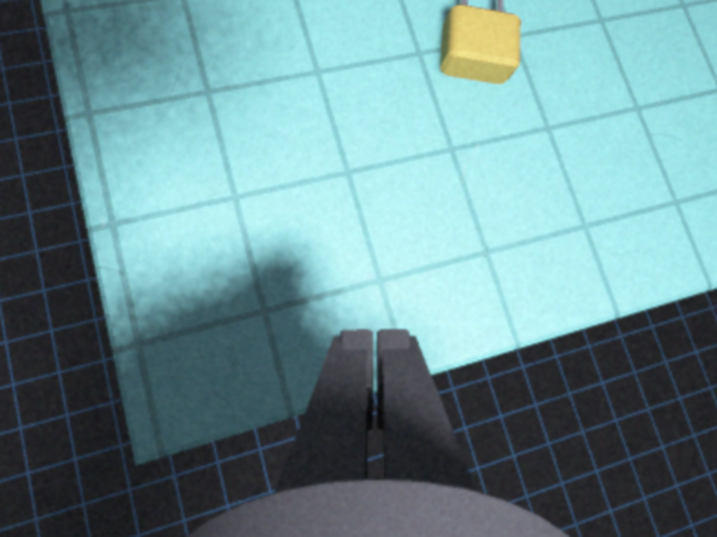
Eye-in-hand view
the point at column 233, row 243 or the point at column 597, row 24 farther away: The point at column 597, row 24
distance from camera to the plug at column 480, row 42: 35 cm
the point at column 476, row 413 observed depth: 106 cm
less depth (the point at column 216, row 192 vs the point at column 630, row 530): The point at column 216, row 192
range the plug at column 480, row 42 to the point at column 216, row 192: 14 cm
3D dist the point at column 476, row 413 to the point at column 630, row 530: 27 cm
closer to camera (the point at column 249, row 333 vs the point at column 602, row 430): The point at column 249, row 333
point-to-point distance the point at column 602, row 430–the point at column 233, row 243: 89 cm
